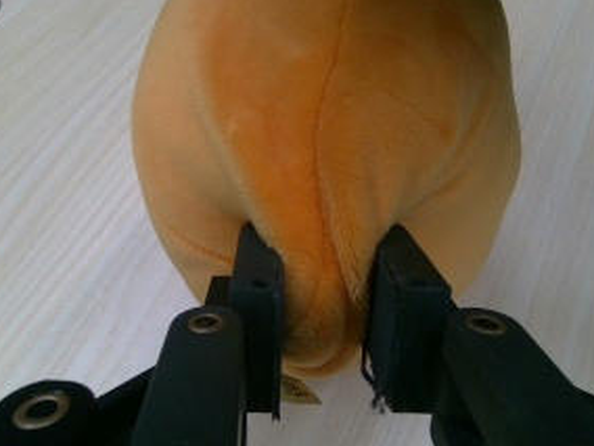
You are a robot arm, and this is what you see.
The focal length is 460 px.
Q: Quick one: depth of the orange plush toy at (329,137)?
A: It's 8.2cm away.
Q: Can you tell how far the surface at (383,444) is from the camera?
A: About 16.8cm.
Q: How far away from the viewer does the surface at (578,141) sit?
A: Estimated at 23.3cm.
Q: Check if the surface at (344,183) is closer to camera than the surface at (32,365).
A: yes
